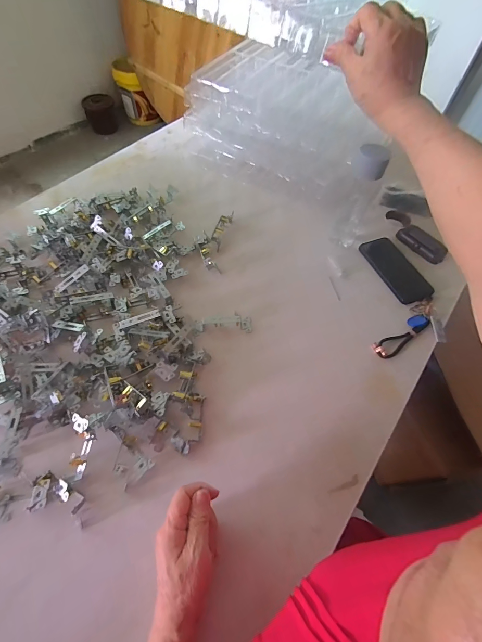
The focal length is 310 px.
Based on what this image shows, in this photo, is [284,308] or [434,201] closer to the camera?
[434,201]

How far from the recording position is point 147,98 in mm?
2308

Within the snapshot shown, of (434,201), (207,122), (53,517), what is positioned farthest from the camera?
(207,122)

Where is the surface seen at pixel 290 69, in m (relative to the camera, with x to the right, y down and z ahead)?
(0.111, -0.570, 0.695)

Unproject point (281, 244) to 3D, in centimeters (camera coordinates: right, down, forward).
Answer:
(9.0, -17.1, 68.8)

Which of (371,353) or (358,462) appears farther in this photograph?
(371,353)

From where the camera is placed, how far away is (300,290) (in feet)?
2.029

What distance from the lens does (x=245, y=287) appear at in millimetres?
616

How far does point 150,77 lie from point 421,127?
251.9 cm

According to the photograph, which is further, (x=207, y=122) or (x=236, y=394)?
(x=207, y=122)

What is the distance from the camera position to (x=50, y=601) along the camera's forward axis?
1.192ft

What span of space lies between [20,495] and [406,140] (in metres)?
0.662

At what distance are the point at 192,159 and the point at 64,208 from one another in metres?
0.345

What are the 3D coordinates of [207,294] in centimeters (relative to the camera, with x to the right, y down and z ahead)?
(-6.6, -5.1, 60.1)

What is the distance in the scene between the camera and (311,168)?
0.657m

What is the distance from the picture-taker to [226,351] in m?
0.533

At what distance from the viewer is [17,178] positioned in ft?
6.534

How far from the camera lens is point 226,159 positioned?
77.2 cm

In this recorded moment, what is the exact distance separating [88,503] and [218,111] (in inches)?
30.90

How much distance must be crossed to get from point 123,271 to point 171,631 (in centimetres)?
54.3

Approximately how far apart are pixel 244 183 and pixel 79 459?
68.2 centimetres

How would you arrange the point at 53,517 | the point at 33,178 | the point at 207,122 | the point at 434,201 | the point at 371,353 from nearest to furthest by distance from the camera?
1. the point at 434,201
2. the point at 53,517
3. the point at 371,353
4. the point at 207,122
5. the point at 33,178

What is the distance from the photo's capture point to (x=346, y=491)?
429 mm
